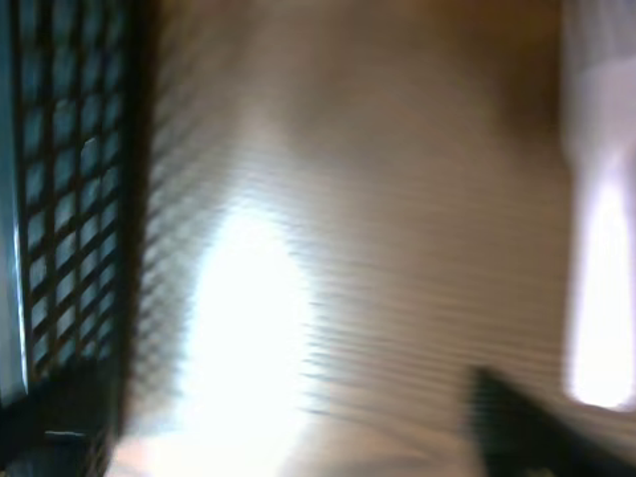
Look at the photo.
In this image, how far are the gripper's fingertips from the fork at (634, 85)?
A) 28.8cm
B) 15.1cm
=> B) 15.1cm
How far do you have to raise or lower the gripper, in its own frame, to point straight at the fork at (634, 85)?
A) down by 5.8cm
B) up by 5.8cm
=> B) up by 5.8cm
